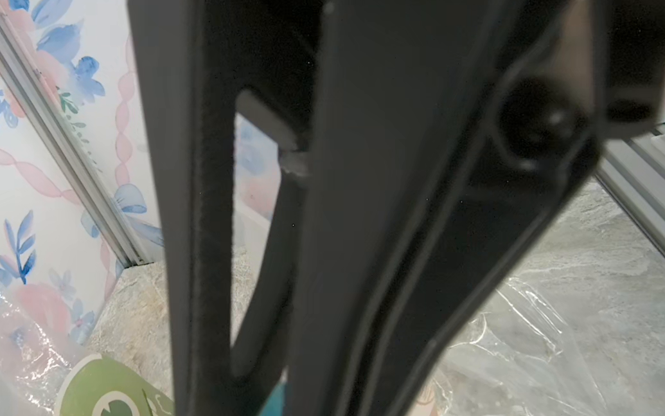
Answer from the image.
Which is the more faraway one, point 87,334 or point 514,415?
A. point 514,415 B. point 87,334
B. point 87,334
How much further from the lens than point 646,321 is point 65,30?
A. 19 centimeters B. 10 centimeters
B. 10 centimeters
If I'm looking through this camera, how far away is point 150,42?
A. 6 centimeters B. 13 centimeters C. 3 centimeters
A. 6 centimeters
the depth at point 589,300?
A. 48 centimeters B. 27 centimeters
A. 48 centimeters
